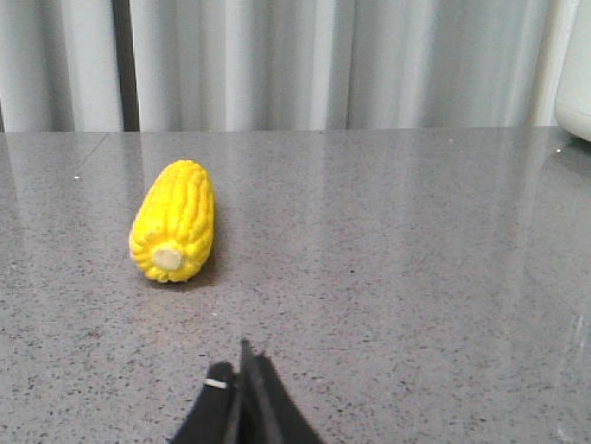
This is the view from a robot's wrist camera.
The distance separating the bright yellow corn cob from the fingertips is 23.9 centimetres.
